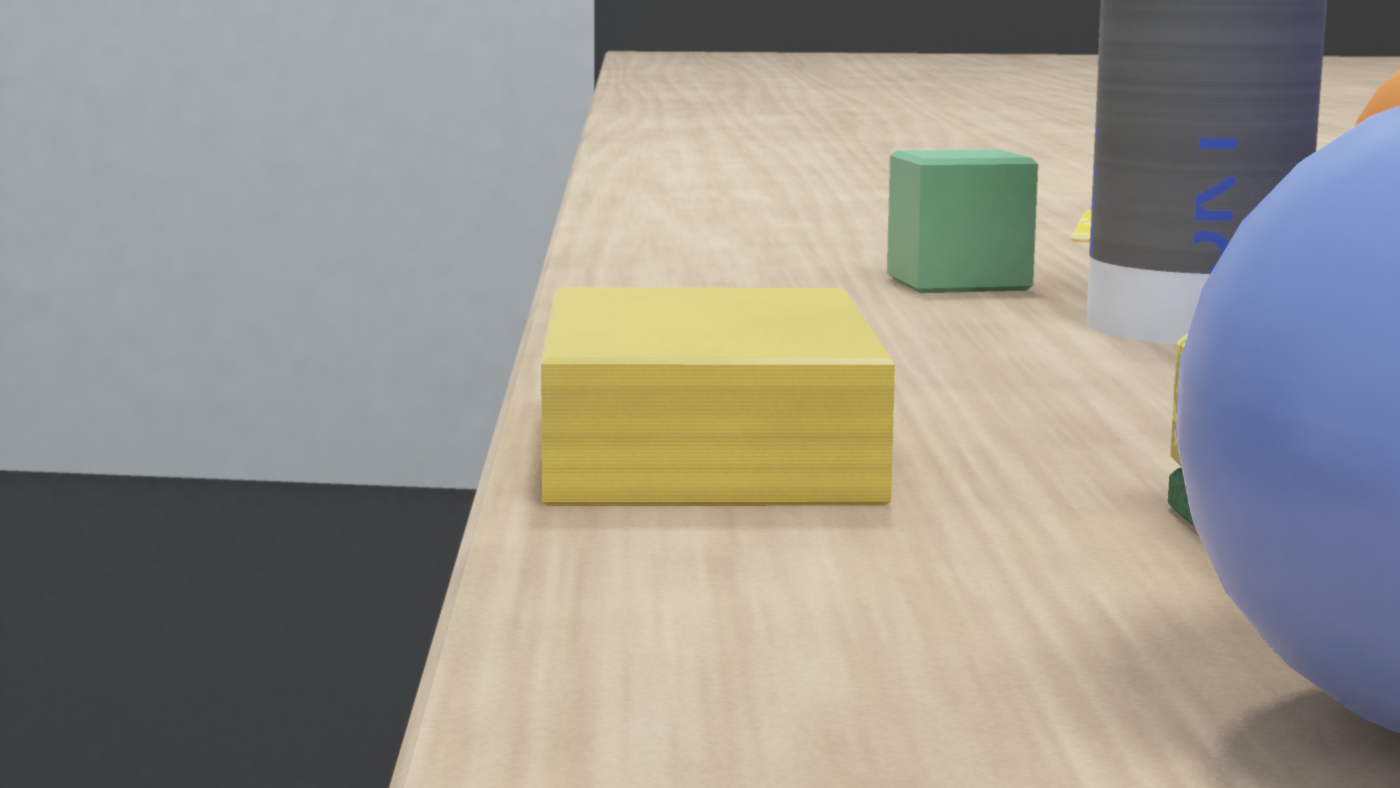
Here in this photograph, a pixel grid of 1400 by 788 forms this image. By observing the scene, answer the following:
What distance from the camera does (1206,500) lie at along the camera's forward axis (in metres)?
0.201

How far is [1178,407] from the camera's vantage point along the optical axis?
21.1cm

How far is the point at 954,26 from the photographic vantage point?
177.2 centimetres

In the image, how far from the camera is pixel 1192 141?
420 millimetres

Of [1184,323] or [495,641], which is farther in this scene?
[1184,323]

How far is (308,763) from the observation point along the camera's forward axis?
2.284 meters

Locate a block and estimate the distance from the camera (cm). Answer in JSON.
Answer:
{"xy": [962, 220], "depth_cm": 48.9}

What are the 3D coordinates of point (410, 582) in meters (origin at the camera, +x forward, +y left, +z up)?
(2.949, 0.414, -0.269)

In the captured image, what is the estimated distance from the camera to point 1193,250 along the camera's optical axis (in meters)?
0.424

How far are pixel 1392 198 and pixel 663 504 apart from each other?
13.5cm

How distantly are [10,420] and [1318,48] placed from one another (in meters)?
3.393

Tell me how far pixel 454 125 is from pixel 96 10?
0.623m

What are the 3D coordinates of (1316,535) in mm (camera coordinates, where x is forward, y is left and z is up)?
(186, -56, -13)

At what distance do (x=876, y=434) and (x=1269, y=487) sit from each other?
0.362 feet

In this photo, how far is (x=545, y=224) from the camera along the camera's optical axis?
3.364m

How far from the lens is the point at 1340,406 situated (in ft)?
0.598

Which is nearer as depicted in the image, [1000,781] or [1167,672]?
[1000,781]

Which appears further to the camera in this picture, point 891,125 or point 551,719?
point 891,125
